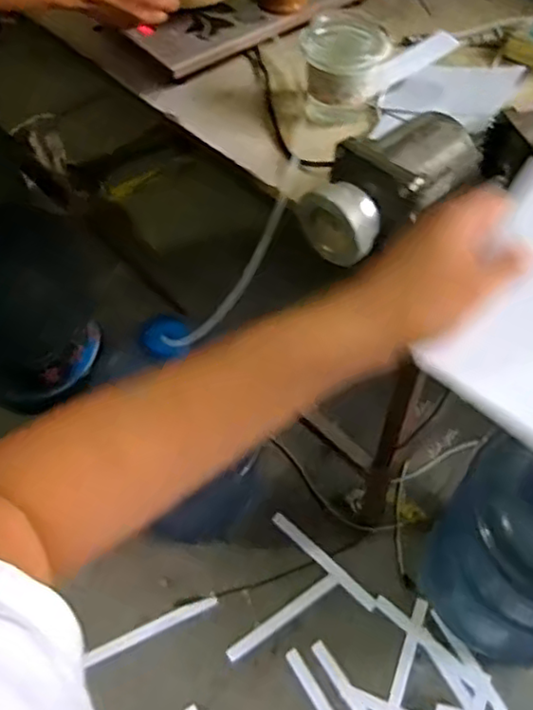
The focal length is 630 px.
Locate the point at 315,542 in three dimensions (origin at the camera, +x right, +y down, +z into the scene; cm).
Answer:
(8.7, 32.5, 114.6)

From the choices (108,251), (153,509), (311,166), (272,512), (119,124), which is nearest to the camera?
(153,509)

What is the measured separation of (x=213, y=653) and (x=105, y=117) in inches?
46.73

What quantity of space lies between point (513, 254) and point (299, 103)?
0.450 metres

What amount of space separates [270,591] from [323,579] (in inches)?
3.56

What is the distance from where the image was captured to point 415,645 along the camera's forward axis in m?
1.043

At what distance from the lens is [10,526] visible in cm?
30.3

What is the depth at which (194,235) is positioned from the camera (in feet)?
4.736

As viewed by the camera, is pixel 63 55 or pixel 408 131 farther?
pixel 63 55

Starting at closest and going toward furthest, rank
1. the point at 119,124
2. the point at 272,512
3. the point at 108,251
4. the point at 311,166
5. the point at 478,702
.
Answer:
1. the point at 311,166
2. the point at 478,702
3. the point at 272,512
4. the point at 108,251
5. the point at 119,124

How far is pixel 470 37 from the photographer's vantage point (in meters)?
0.781

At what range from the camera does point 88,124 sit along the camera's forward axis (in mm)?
1512

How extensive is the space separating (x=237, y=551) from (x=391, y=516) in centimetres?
27.6

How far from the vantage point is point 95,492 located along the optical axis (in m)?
0.312

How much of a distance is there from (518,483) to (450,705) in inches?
16.03

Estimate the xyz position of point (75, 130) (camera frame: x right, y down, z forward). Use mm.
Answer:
(-466, -550, 1509)

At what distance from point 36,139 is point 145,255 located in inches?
14.20

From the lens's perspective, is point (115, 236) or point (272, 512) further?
point (115, 236)

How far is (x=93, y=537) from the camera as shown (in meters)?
0.324

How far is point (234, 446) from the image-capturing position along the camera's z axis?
332mm

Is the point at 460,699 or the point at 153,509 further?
the point at 460,699

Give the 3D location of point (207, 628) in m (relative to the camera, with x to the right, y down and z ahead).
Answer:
(-0.093, 0.432, 1.060)

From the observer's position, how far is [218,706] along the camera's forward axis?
1.011 meters
